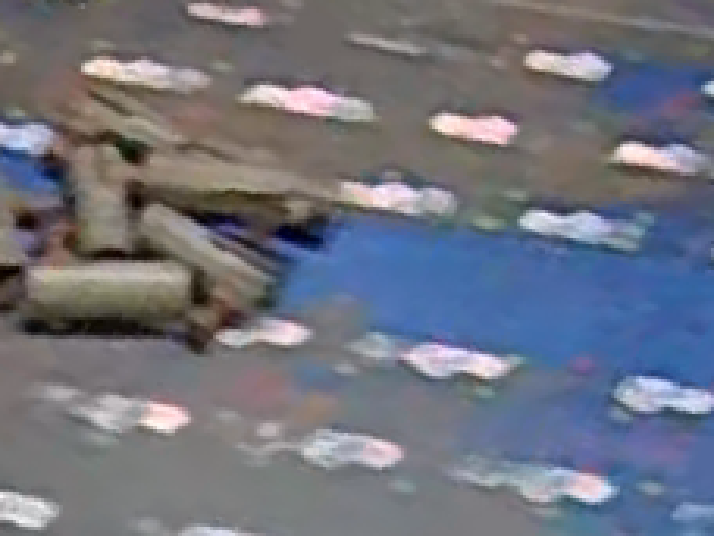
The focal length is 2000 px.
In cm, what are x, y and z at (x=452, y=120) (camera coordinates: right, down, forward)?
(3.9, -6.0, 83.9)

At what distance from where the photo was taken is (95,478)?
675 millimetres

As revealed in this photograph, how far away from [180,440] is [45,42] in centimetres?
22.0

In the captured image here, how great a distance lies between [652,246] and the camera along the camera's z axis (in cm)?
79.8

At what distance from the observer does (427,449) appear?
2.329 ft

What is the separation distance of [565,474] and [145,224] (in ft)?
0.59

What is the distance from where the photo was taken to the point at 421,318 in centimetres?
75.1

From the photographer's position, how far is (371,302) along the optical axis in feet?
2.46

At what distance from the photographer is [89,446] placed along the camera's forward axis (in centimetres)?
68.4

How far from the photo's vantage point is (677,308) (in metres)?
0.77

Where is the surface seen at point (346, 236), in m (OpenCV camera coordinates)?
(-0.004, -0.012, 0.769)

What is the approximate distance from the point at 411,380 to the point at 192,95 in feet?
0.55

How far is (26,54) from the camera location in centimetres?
82.6

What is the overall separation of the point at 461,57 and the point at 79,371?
0.824ft

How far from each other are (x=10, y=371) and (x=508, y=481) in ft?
0.59

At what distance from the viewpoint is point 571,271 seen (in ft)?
2.56

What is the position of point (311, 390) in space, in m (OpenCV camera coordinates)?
(-0.016, 0.044, 0.719)

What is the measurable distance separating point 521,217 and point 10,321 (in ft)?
0.69
